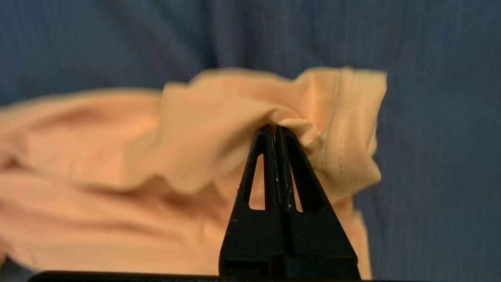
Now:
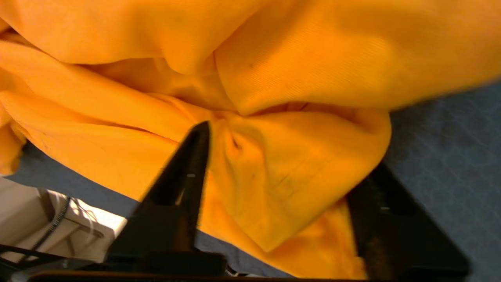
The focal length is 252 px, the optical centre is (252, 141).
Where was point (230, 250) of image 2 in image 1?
out of view
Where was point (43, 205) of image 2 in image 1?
out of view
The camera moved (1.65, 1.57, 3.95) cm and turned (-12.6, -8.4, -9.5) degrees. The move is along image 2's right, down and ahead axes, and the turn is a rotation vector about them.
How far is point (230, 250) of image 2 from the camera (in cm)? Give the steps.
Match in image 1: out of view, so can't triangulate
Depth ≈ 19.7 cm
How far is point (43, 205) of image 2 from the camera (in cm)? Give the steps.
Match in image 1: out of view, so can't triangulate
Depth ≈ 138.3 cm
